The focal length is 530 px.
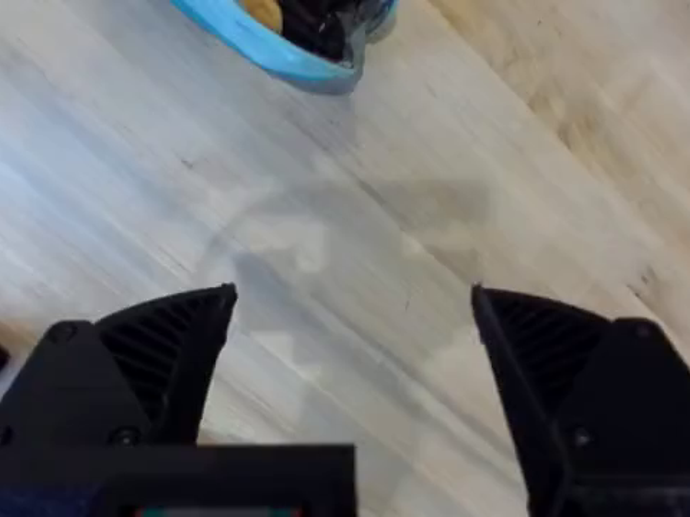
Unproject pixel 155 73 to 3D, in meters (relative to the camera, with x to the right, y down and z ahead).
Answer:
(-0.137, -0.134, 0.380)

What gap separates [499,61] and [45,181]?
35.3cm

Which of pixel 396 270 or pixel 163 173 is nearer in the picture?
pixel 163 173

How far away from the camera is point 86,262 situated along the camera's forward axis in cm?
39.7

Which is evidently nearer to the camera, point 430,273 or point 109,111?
point 109,111

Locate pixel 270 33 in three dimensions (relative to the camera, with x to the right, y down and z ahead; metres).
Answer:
(-0.042, -0.129, 0.299)

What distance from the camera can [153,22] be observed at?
1.228 feet

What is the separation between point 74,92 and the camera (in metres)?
0.377

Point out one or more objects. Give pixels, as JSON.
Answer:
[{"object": "bag", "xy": [293, 33]}]

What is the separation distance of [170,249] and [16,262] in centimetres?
11.2

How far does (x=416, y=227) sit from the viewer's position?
41.9cm

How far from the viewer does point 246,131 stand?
0.393m

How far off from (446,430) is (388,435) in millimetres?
50

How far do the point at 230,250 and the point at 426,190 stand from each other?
160 mm

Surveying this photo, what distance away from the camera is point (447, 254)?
0.425m

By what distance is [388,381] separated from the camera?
438 millimetres

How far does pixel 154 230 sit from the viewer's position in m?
0.399
